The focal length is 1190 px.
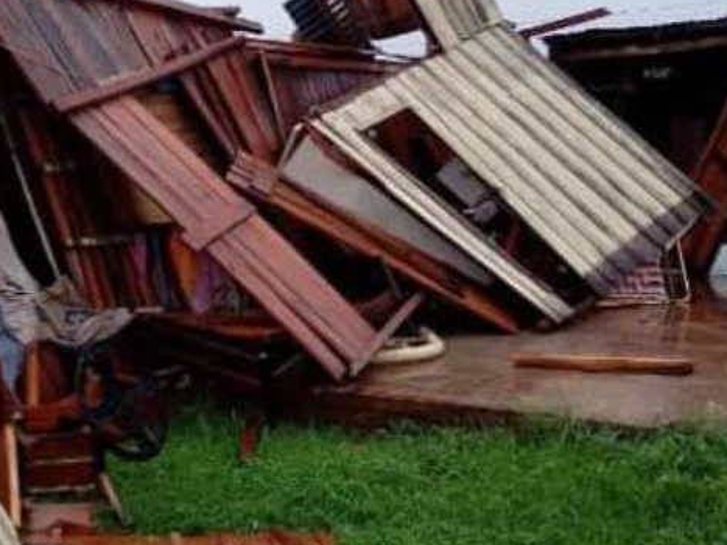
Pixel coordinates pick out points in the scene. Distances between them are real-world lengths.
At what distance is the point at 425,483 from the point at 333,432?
106 cm

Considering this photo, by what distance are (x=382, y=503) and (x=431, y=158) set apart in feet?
14.0

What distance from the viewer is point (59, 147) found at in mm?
7133

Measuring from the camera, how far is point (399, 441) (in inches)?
215

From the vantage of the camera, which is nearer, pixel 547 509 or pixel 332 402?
pixel 547 509

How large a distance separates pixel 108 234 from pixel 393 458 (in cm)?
276

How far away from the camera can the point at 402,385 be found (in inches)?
235

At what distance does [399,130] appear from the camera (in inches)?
325

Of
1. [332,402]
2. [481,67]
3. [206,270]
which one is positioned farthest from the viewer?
[481,67]

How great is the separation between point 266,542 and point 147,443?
2.42ft

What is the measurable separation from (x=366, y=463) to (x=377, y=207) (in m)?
2.34

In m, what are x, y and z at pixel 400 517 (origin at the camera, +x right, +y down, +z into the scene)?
(0.14, 0.92, 4.44)

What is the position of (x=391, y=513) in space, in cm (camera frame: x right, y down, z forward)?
(11, 91, 450)

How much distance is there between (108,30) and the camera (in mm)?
7310

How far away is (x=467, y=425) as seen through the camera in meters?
5.48

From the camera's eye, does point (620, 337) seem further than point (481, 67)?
No

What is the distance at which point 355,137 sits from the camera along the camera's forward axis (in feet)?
23.2

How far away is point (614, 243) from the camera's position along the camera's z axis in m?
7.45

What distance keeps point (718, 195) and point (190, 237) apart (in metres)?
4.63

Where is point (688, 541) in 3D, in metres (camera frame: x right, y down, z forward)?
(1.13, 0.94, 4.10)

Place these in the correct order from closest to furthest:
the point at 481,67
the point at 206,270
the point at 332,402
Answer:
1. the point at 332,402
2. the point at 206,270
3. the point at 481,67

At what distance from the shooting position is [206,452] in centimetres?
547

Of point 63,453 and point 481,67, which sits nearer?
point 63,453
